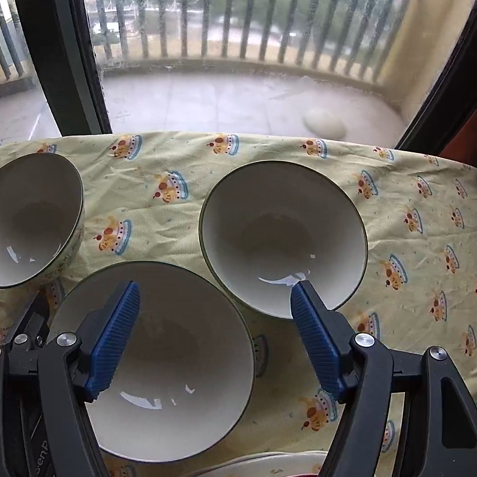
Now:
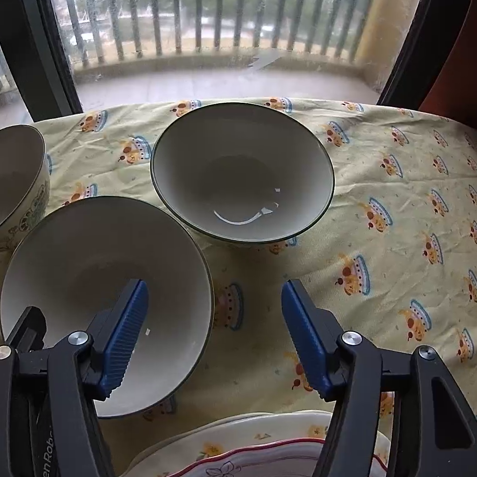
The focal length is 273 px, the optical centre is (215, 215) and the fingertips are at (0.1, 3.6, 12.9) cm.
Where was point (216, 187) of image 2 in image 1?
[256, 247]
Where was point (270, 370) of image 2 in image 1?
[285, 413]
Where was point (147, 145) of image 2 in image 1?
[184, 183]
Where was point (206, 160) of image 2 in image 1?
[248, 218]
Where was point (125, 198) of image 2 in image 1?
[171, 266]
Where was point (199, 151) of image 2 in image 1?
[242, 209]
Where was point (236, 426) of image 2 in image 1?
[255, 463]
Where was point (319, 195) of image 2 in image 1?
[353, 271]
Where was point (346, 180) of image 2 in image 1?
[371, 236]
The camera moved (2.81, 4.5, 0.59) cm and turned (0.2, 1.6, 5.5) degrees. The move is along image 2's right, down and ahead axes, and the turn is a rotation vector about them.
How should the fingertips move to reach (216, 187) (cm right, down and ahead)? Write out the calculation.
In image 1: (256, 247)
Lens distortion: small
Without the rotation = (256, 247) rotated by (-0.2, -1.6, -5.5) degrees = (251, 244)
Shift in y = 244 - 187 = 57 px
Pixels from centre = 244 - 215 = 29 px
Depth = (focal length · move down - pixels from centre · move ahead) / shift = (273 · 4.5 - 29 · 0.59) / 57 = (1228.5 - 17.11) / 57 = 1211.39 / 57 = 21.3 cm
Right of the camera = (x - centre x) · depth / focal length = (216 - 215) · 21.3 / 273 = 0.1 cm
Down from the camera = (y - centre y) · depth / focal length = (187 - 215) · 21.3 / 273 = -2.2 cm
From the fingertips = (right, down, depth) - fingertips = (0.1, -2.2, 21.3) - (0.1, 3.6, 12.9) = (0.0, -5.8, 8.4) cm
Between the fingers? no
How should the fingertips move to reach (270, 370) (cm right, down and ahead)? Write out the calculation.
In image 1: (285, 413)
Lens distortion: too large to triangulate
Estimated depth ≈ 17.1 cm
Right of the camera ≈ 4.0 cm
Down from the camera ≈ 11.2 cm
From the fingertips = (right, down, depth) - fingertips = (4.0, 11.2, 17.1) - (0.1, 3.6, 12.9) = (3.9, 7.6, 4.2) cm
Between the fingers? no
